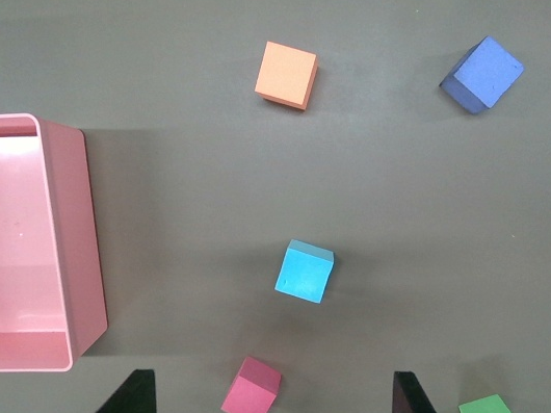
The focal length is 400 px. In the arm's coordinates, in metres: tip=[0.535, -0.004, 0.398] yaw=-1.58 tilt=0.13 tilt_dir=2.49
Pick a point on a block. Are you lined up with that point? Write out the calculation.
Block: at (489, 70)
Going straight down, the gripper lands at: (316, 217)
Offset right in the picture ≈ 0.203 m
Offset up in the picture ≈ 0.180 m
Picture right, in the arm's axes = (cos(yaw), sin(yaw)) = (cos(-1.58), sin(-1.58)) = (-0.009, -1.000)
Picture up, in the arm's axes = (-sin(yaw), cos(yaw)) = (1.000, -0.009)
Move = offset right × picture right + offset up × picture up = 0.203 × (-0.009, -1.000) + 0.180 × (1.000, -0.009) = (0.178, -0.205) m
Goal = tip + move = (0.535, -0.004) + (0.178, -0.205) = (0.713, -0.209) m
Distance to move = √(0.178² + (-0.205)²) = 0.271 m
Lined up (within 0.02 m)? 0.271 ≥ 0.02, so no
